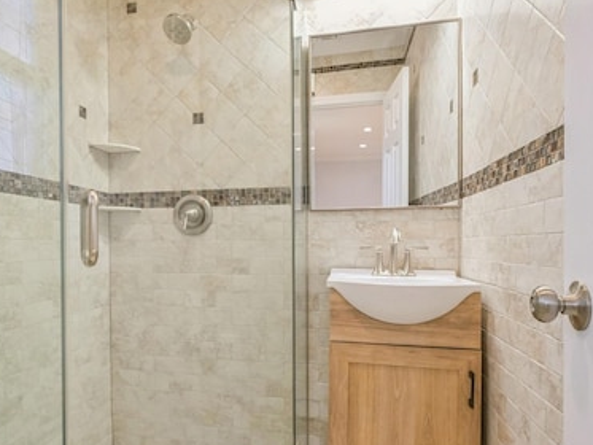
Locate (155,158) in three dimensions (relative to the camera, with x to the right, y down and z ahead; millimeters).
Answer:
(-695, -308, 1966)

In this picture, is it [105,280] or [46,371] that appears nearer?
[46,371]

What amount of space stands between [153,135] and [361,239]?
1107 mm

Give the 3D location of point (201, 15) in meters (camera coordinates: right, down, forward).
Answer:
(-0.45, -0.95, 1.93)

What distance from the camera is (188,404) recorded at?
1858mm

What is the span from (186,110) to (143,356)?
120 centimetres

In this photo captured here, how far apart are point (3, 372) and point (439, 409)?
1458 mm

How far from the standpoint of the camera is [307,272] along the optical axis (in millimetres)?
1944

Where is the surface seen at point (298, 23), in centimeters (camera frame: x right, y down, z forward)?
(-1, -89, 192)

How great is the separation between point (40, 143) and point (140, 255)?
0.74m

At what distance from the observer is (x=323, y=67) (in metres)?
2.02

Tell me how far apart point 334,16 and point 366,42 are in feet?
0.63

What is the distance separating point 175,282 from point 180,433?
705 mm

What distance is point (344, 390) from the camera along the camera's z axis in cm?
148

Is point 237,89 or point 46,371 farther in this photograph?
point 237,89

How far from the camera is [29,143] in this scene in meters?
1.33

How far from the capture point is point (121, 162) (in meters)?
1.97

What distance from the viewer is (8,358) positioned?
1.23 meters

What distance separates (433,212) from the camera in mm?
1910

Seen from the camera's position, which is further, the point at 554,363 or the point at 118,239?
the point at 118,239

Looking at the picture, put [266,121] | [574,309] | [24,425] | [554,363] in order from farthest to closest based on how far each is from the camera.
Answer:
1. [266,121]
2. [24,425]
3. [554,363]
4. [574,309]

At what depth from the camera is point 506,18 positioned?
1.34m

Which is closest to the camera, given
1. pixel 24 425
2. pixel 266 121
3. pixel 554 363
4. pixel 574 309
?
pixel 574 309
